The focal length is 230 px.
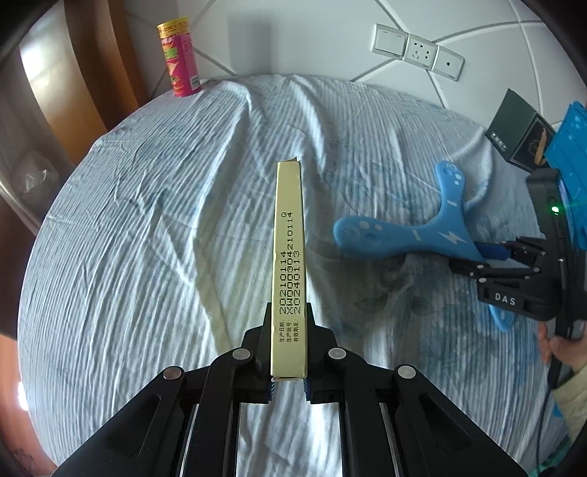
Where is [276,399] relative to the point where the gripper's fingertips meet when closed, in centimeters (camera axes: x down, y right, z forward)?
(8.4, -1.0, 2.1)

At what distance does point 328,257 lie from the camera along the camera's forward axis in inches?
8.26

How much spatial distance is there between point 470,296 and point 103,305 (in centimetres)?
40.6

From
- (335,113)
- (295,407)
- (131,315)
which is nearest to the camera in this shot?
(295,407)

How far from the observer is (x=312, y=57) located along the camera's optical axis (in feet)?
1.340

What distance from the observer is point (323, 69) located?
0.436m

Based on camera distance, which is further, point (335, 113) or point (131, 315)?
point (335, 113)

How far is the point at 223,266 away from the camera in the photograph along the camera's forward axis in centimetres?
20.5

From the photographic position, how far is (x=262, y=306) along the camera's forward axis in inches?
7.45

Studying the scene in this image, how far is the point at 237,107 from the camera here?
35.1cm

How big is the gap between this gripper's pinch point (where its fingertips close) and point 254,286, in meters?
0.073

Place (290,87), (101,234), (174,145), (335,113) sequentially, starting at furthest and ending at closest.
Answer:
(290,87) → (335,113) → (174,145) → (101,234)

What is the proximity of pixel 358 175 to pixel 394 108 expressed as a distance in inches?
10.59

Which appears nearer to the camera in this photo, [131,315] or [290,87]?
[131,315]

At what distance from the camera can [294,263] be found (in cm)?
7.8

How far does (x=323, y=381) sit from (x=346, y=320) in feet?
0.412

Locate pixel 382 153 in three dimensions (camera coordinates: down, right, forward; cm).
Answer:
(-14.1, 13.5, 28.9)

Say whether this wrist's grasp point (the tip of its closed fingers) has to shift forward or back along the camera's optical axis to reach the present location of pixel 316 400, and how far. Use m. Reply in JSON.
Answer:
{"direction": "back", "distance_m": 0.070}

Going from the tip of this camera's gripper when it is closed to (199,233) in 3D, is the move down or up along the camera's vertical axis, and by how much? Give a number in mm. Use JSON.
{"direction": "up", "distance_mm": 52}

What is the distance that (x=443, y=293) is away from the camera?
7.56 inches

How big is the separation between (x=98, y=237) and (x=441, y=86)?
31.87 inches

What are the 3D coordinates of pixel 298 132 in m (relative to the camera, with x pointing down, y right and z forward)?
(-0.176, 0.013, 0.306)

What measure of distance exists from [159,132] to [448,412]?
480 mm

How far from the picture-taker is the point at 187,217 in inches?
9.14

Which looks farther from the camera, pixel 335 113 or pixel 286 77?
pixel 286 77

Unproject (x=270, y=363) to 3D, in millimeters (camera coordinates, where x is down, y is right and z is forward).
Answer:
(37, -6, 68)
